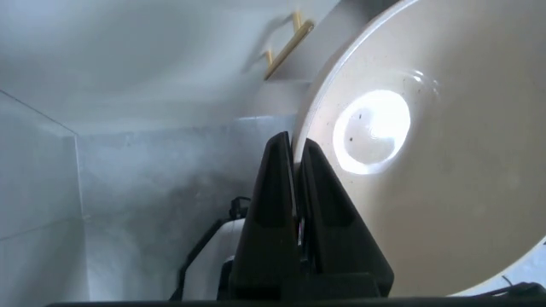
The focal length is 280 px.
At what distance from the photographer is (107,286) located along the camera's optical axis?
2.517 feet

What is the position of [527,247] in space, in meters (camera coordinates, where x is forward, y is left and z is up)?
(0.136, -0.126, -0.046)

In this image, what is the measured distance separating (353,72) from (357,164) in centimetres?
6.2

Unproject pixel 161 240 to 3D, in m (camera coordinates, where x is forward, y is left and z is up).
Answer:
(0.825, 0.336, -0.256)

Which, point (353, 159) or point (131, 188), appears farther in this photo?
point (131, 188)

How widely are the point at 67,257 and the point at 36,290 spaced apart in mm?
148

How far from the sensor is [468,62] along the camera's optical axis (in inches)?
5.80

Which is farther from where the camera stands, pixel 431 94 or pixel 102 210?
pixel 102 210

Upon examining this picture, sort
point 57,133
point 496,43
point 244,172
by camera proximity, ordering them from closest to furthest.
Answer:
point 496,43, point 57,133, point 244,172

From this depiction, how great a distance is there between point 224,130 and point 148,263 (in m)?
0.468

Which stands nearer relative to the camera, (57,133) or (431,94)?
(431,94)

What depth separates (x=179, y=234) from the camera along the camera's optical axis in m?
0.846

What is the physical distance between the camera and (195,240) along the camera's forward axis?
2.843ft

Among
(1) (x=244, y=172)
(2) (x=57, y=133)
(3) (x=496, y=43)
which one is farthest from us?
(1) (x=244, y=172)

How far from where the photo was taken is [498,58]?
0.140 metres

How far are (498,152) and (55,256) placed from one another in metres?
0.770

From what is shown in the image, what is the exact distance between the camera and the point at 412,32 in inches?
5.23

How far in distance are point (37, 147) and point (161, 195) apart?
1.133ft

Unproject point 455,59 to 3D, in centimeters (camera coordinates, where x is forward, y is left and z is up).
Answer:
(14.8, -9.9, 5.2)

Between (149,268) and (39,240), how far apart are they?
0.343m

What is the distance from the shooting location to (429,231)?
164mm

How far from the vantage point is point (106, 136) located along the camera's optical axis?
0.776 metres

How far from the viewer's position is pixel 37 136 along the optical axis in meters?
0.543
